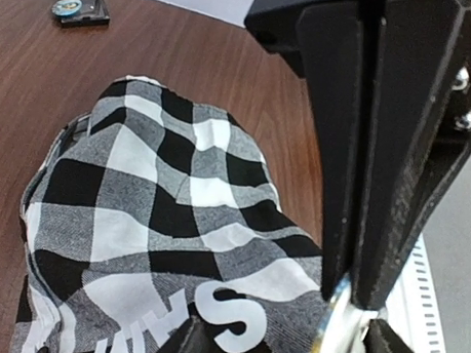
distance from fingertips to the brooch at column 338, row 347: 2cm
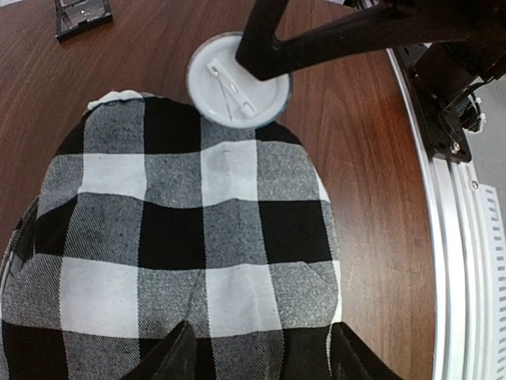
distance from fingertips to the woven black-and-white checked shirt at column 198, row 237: 8cm
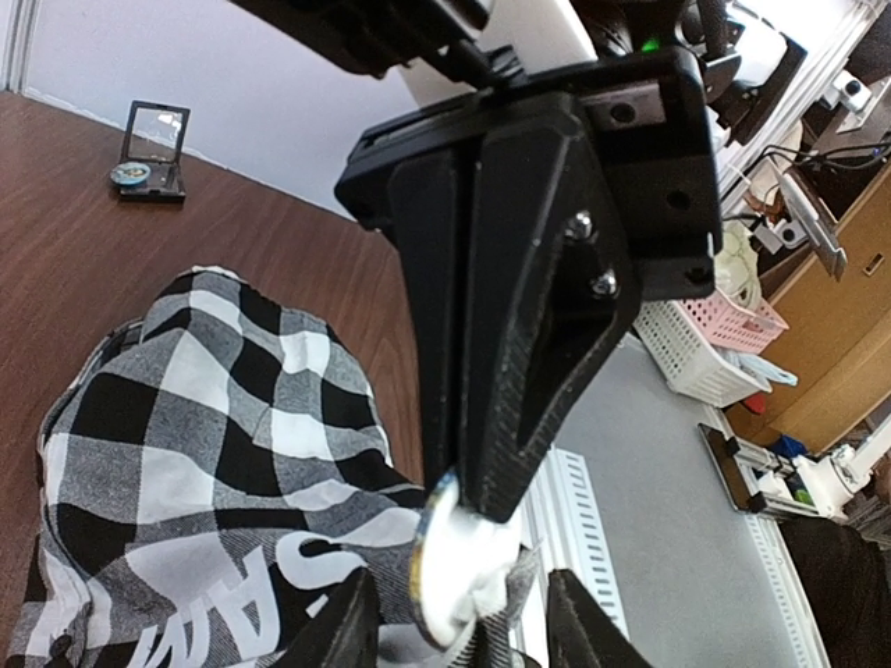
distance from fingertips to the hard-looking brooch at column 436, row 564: 2cm
